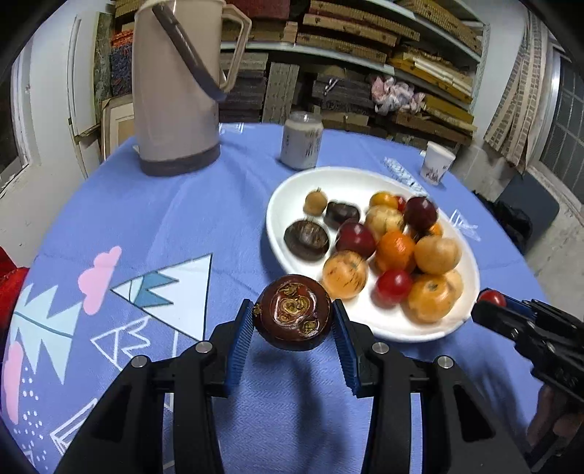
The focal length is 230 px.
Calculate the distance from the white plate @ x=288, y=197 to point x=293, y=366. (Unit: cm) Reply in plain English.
Going straight from the white plate @ x=288, y=197 to point x=293, y=366 covers 17.7 centimeters.
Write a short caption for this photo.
A black gripper holds a dark round fruit near a white dish of assorted fruit on a patterned tablecloth.
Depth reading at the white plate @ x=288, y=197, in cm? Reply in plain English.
The depth of the white plate @ x=288, y=197 is 25.2 centimeters.
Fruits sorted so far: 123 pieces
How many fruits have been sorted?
So far, 123 pieces of fruit have been sorted.
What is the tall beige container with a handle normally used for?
It is normally used for holding and pouring drinks.
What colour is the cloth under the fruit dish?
Blue
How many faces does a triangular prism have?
Five faces
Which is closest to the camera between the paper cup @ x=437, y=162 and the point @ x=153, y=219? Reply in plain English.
Between the paper cup @ x=437, y=162 and the point @ x=153, y=219, the one that comes first in depth is the point @ x=153, y=219.
